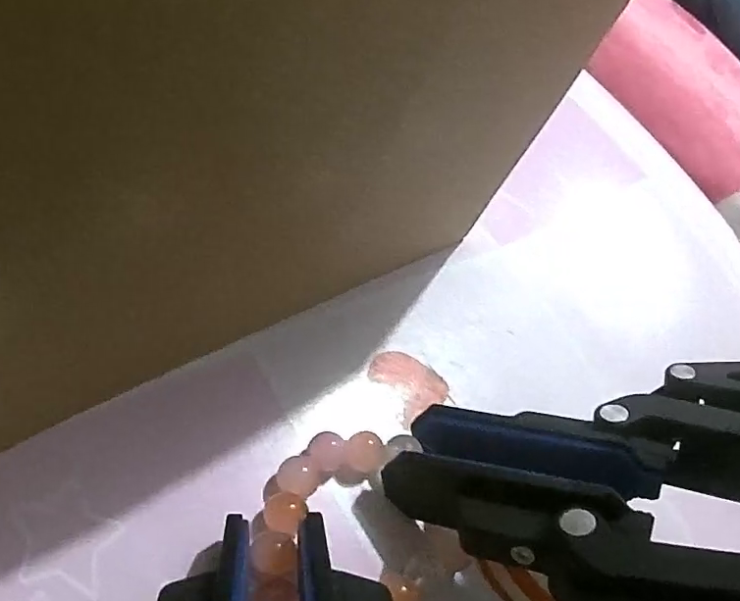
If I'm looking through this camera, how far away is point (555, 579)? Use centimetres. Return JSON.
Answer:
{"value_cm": 9.7}
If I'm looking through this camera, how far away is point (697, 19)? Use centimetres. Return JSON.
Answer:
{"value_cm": 52.0}
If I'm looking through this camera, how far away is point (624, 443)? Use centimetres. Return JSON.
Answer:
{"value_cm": 12.0}
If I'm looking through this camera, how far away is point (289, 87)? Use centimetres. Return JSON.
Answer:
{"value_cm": 8.1}
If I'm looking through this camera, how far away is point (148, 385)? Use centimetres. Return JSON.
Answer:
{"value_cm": 13.5}
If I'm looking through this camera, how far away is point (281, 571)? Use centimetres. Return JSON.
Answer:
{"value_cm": 11.7}
